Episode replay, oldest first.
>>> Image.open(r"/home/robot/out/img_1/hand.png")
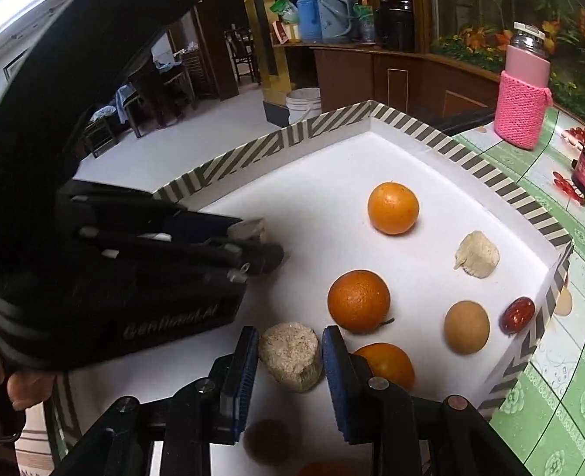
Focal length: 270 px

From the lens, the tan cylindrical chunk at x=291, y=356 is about 10.4 centimetres away.
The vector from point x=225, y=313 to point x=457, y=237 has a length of 16.2 centimetres.
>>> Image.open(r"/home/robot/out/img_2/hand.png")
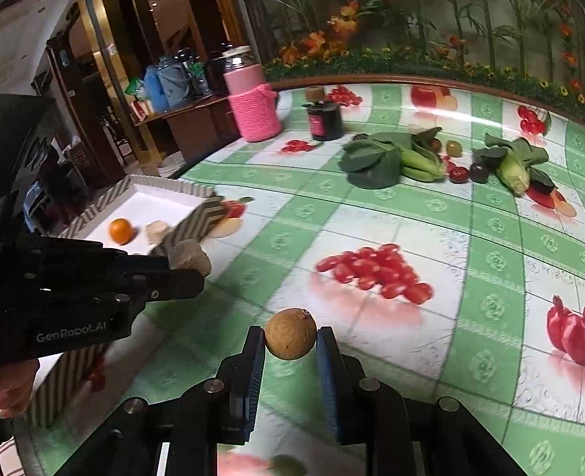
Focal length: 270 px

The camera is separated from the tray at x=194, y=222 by 26.7 centimetres.
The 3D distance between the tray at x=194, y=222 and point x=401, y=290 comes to 20.7 centimetres.
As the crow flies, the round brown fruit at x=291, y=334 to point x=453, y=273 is 15.0 centimetres.
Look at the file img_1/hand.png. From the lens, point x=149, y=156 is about 232.6 centimetres away.
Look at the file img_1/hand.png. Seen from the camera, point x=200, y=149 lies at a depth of 214.1 centimetres.
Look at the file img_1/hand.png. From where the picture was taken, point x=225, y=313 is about 8.5 centimetres away.
